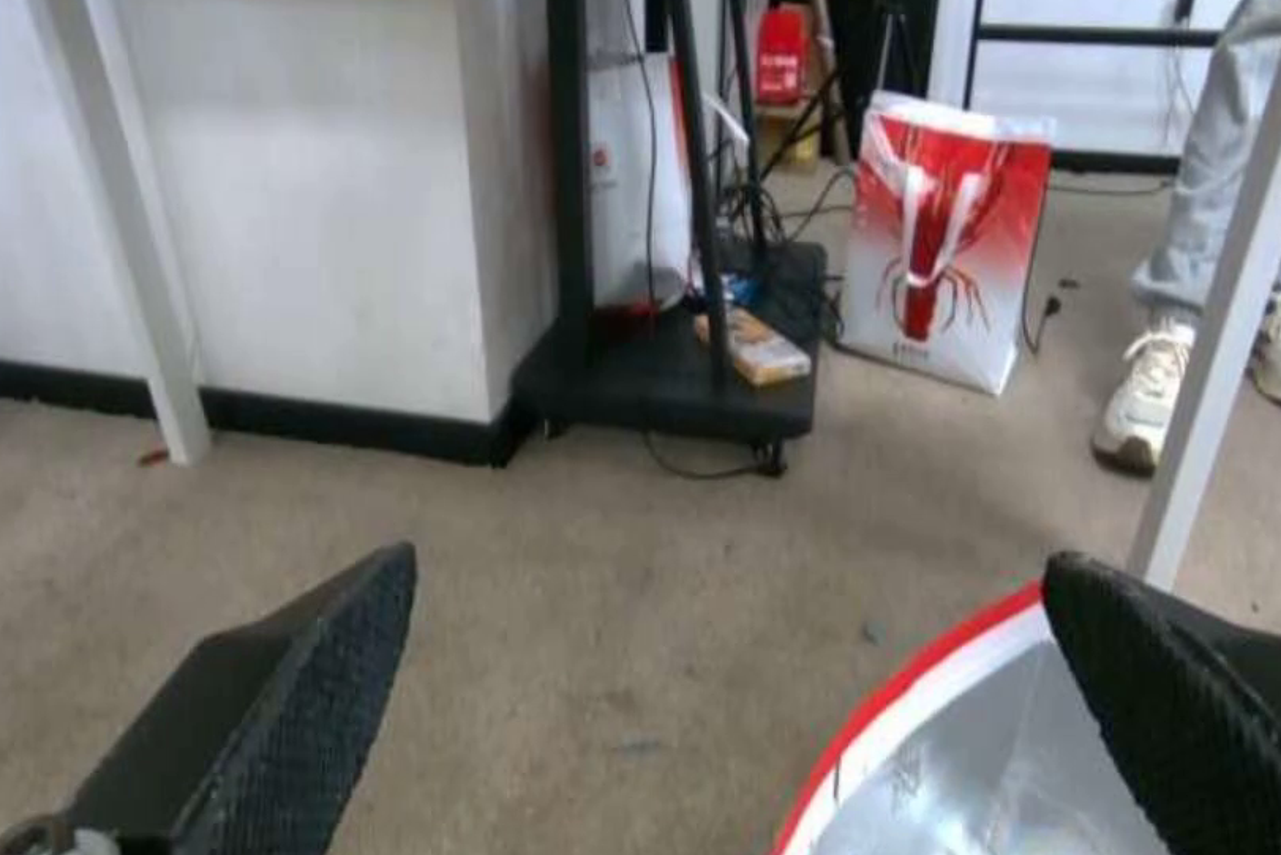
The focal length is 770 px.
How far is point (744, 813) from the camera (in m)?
0.635
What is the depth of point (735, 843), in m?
0.613
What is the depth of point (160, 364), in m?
0.993
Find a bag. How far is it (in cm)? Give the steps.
Pixel: (951, 179)
Edges: (852, 227), (1030, 259)
Span in the image = √((1030 − 852)² + (259 − 227)²) = 181 px
True span ≈ 27.5 cm
Depth = focal length × true span / span in the image = 770 × 27.5 / 181 = 117.0 cm
